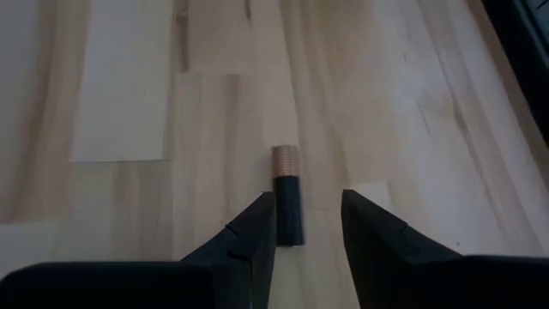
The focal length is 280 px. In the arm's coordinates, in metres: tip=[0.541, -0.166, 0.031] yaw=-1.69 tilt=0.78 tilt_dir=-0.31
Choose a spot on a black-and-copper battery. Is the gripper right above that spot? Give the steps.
Black-and-copper battery: at (290, 239)
Going straight down, the gripper lands at: (289, 214)
Gap right in the image ≈ 0.000 m
Gap up in the image ≈ -0.011 m
Image right, in the arm's axes = (cos(yaw), sin(yaw)) = (cos(-1.69), sin(-1.69)) = (-0.119, -0.993)
Image up, in the arm's axes = (-sin(yaw), cos(yaw)) = (0.993, -0.119)
Move = gap right * image right + gap up * image up = 0.000 * (-0.119, -0.993) + (-0.011) * (0.993, -0.119) = (-0.011, 0.001) m
Target = tip + move = (0.541, -0.166) + (-0.011, 0.001) = (0.530, -0.165) m
Distance to move = sqrt((-0.011)^2 + 0.001^2) = 0.011 m
Lined up (within 0.02 m)? 0.011 < 0.02, so yes
